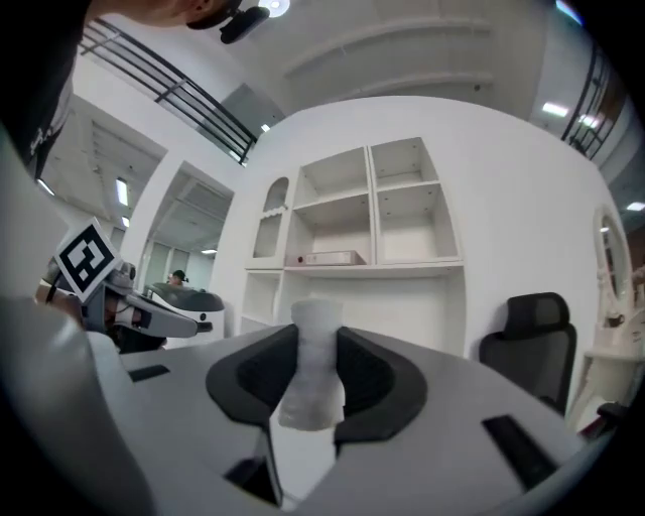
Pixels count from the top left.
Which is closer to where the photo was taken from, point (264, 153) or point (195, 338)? point (195, 338)
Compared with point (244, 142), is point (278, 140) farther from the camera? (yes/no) No
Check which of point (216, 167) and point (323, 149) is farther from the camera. point (216, 167)
